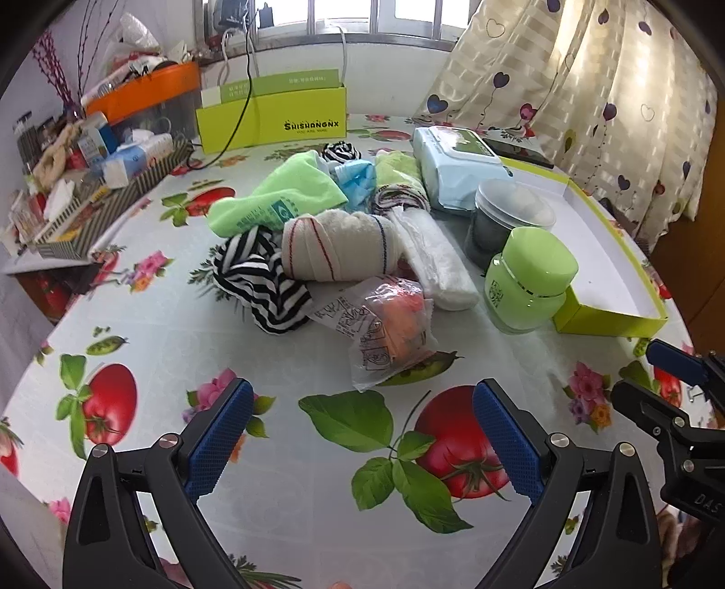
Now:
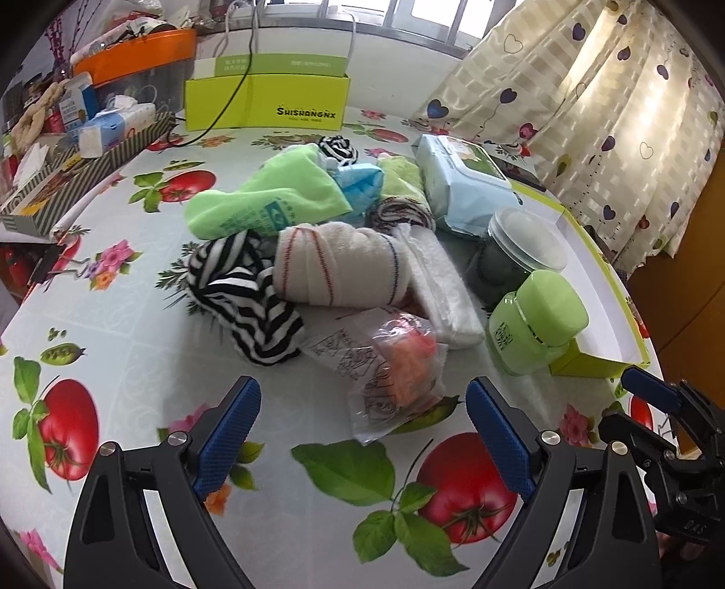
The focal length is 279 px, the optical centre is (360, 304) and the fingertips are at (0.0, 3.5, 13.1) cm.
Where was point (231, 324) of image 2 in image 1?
[251, 302]
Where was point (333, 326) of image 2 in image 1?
[335, 296]
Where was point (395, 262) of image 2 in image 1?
[382, 235]
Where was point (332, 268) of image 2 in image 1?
[329, 246]
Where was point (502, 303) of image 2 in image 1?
[493, 264]
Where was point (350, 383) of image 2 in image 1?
[349, 339]
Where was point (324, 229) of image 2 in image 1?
[320, 216]
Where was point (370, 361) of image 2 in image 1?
[363, 318]
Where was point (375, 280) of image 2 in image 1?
[367, 252]
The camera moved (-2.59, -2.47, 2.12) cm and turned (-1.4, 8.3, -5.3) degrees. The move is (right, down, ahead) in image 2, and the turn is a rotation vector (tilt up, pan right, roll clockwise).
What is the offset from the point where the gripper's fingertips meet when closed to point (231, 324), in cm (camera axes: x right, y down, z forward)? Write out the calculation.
In image 1: (251, 302)
Lens distortion: small
With the camera's turn undone = (251, 302) rotated by (1.4, -8.3, 5.3) degrees = (202, 282)
Disparity in y = 282 - 324 = -42 px
Pixels from centre = 282 - 304 = -22 px
Depth = (focal length * move down - pixels from centre * move ahead) / disparity = (279 * (-2.47) - (-22) * 2.12) / (-42) = (-689.13 - (-46.64)) / (-42) = -642.49 / (-42) = 15.3 cm
Right of the camera ~ -7.6 cm
Down from the camera ~ 1.2 cm
From the fingertips = (right, down, depth) - fingertips = (-7.6, 1.2, 15.3) - (0.0, 3.5, 13.1) = (-7.6, -2.3, 2.2) cm
Between the fingers? no
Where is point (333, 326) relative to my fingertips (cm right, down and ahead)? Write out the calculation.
In image 1: (335, 296)
Lens distortion: small
With the camera's turn undone = (335, 296) rotated by (1.4, -8.3, 5.3) degrees = (295, 285)
Disparity in y = 285 - 326 = -41 px
Pixels from centre = 285 - 304 = -19 px
Depth = (focal length * move down - pixels from centre * move ahead) / disparity = (279 * (-2.47) - (-19) * 2.12) / (-41) = (-689.13 - (-40.28)) / (-41) = -648.85 / (-41) = 15.8 cm
Right of the camera = (x - centre x) * depth / focal length = (333 - 360) * 15.8 / 279 = -1.5 cm
Down from the camera = (y - centre y) * depth / focal length = (326 - 304) * 15.8 / 279 = 1.2 cm
From the fingertips = (right, down, depth) - fingertips = (-1.5, 1.2, 15.8) - (0.0, 3.5, 13.1) = (-1.5, -2.3, 2.7) cm
Between the fingers? no
